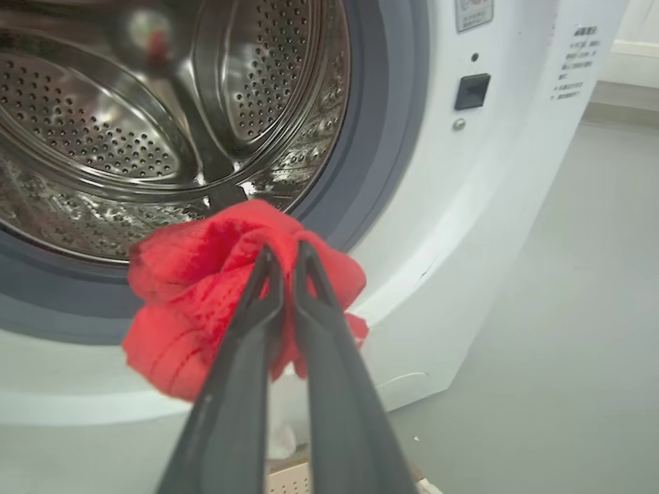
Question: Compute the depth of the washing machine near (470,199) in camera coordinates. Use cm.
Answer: 30.1 cm

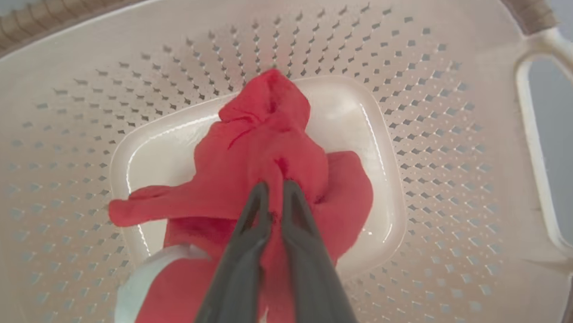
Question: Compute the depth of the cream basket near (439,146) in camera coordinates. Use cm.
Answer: 21.9 cm

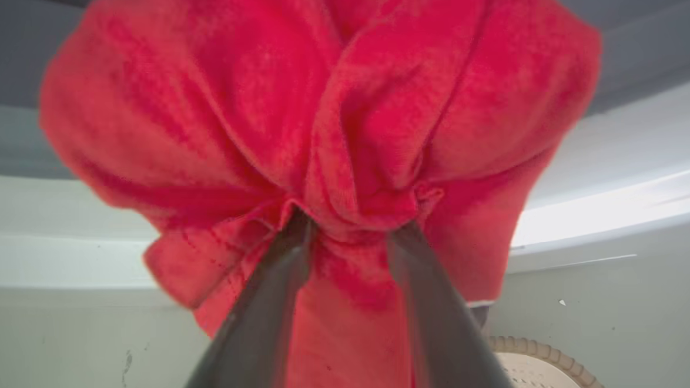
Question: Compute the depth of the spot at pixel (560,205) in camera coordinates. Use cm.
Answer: 12.8 cm

